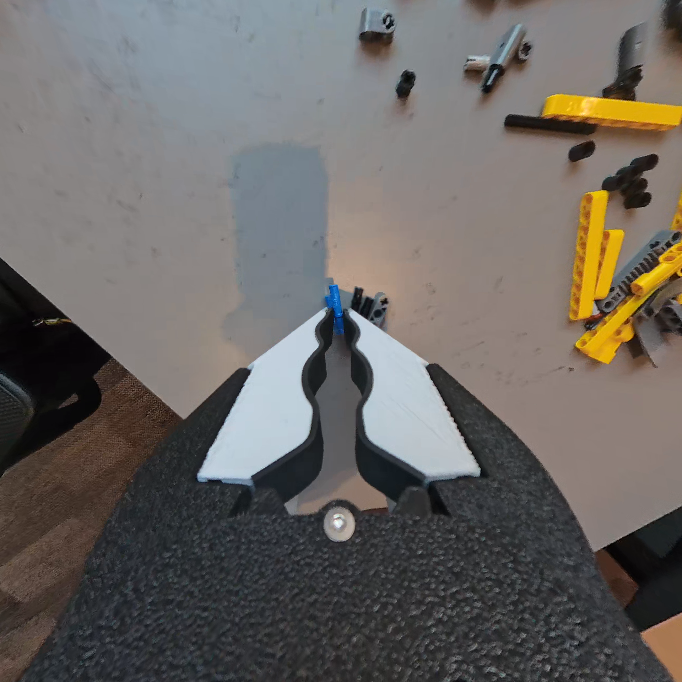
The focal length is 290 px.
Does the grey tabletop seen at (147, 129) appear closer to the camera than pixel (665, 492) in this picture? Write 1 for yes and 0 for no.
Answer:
1
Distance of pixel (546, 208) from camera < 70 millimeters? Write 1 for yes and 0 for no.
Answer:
0
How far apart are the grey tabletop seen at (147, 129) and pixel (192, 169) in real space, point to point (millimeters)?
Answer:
approx 24 millimeters
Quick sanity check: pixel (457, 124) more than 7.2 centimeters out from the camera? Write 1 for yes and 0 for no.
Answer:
1
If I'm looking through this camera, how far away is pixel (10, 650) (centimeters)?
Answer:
That's 119.3 centimeters.
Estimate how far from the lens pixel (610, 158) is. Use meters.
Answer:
Estimated at 0.154 meters.
